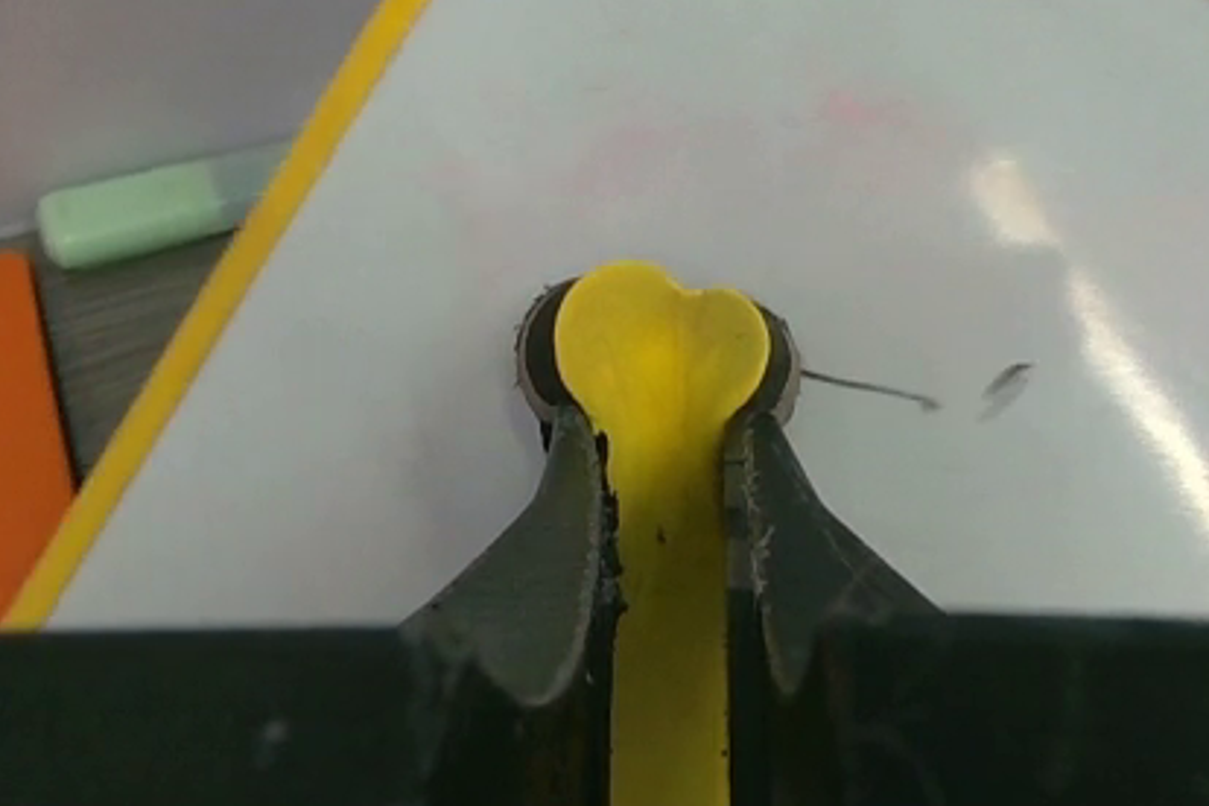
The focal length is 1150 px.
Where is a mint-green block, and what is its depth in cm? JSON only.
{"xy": [159, 208], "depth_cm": 31.8}
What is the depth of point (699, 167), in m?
0.171
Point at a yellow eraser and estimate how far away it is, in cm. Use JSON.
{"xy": [652, 354], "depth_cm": 13.5}
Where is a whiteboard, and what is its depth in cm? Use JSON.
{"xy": [947, 30], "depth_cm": 16.4}
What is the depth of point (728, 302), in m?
0.138
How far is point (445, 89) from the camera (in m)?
0.179
